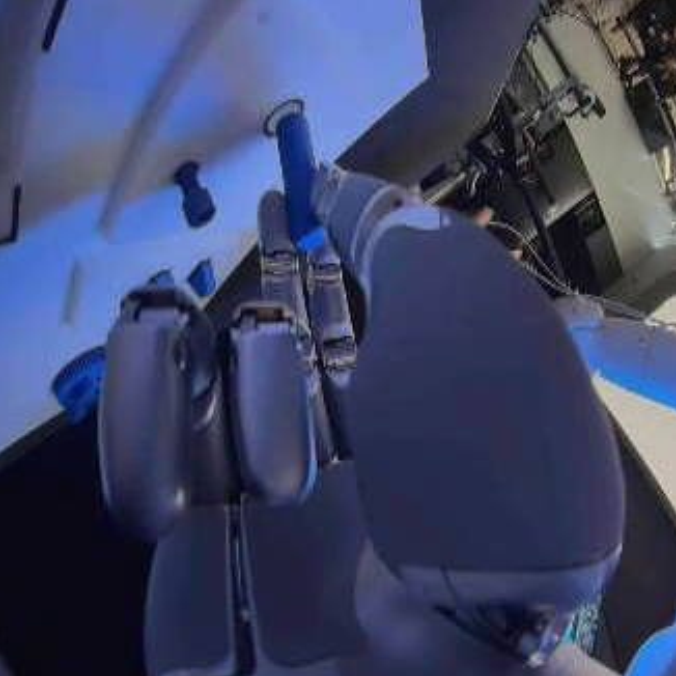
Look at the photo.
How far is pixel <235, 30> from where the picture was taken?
2.6 inches
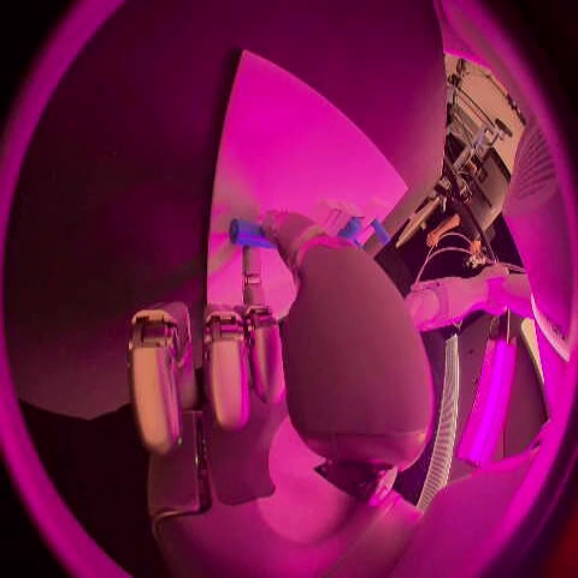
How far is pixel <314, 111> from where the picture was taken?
3.1 inches
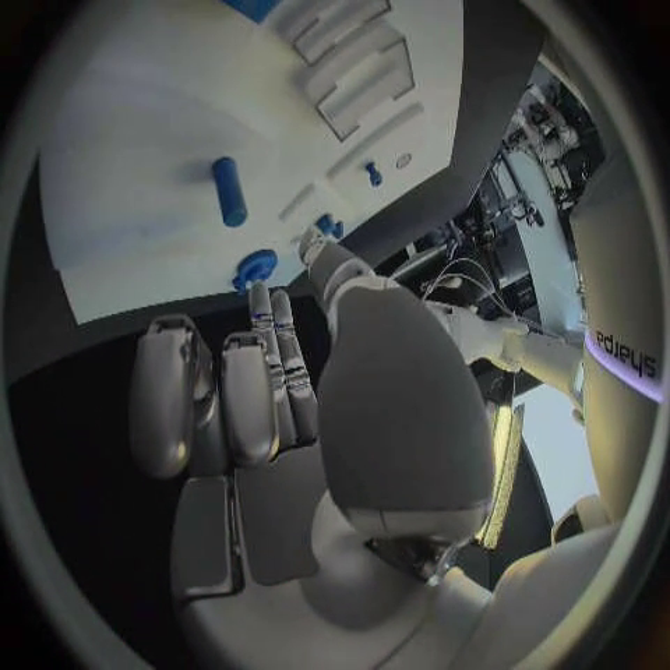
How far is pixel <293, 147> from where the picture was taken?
4.8 inches
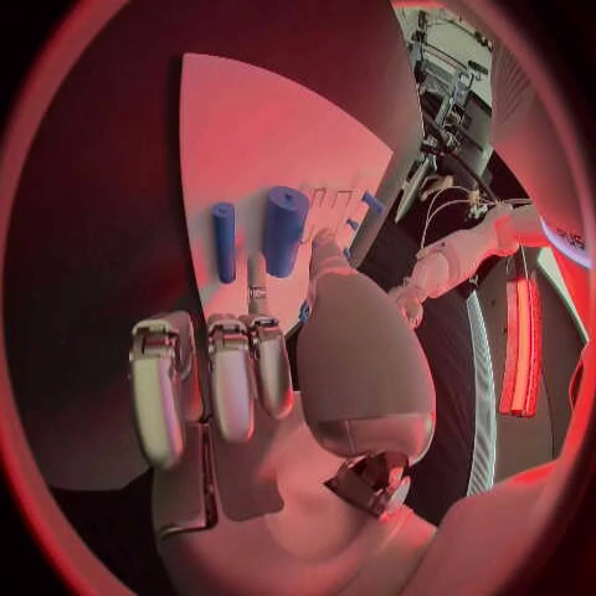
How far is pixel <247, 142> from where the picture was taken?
3.3 inches
